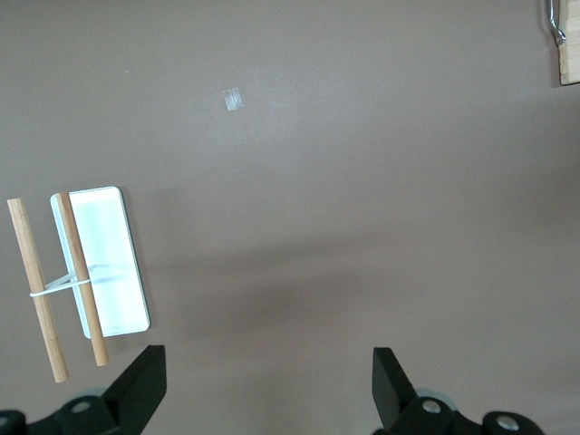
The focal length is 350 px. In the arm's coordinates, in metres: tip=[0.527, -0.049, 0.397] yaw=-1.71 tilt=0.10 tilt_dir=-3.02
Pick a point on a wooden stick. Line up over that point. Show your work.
Wooden stick: pixel (16, 207)
Going straight down, the gripper lands at: (280, 215)
Error right in the image ≈ -0.310 m
Error up in the image ≈ 0.037 m
Image right, in the arm's axes = (cos(yaw), sin(yaw)) = (cos(-1.71), sin(-1.71)) = (-0.139, -0.990)
Image up, in the arm's axes = (-sin(yaw), cos(yaw)) = (0.990, -0.139)
Move = error right × image right + error up × image up = -0.310 × (-0.139, -0.990) + 0.037 × (0.990, -0.139) = (0.080, 0.302) m
New position = tip + move = (0.527, -0.049) + (0.080, 0.302) = (0.607, 0.253) m
Distance to move = √(0.080² + 0.302²) = 0.312 m
Lined up before moving (within 0.02 m)? 0.312 ≥ 0.02, so no
